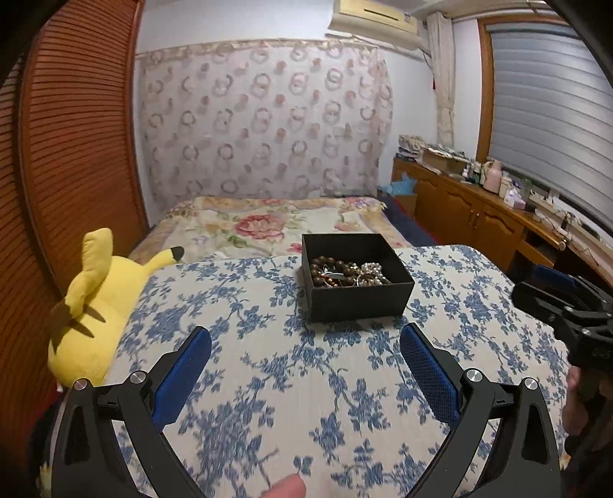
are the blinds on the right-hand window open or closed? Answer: The blinds are lowered and closed.
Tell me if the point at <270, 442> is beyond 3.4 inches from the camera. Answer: yes
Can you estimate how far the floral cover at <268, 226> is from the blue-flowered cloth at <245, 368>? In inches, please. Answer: 38.6 inches
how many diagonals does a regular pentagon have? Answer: A regular pentagon has five diagonals.
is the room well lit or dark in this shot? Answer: well lit, dark only at the corners
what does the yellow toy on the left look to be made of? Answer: soft plush fabric
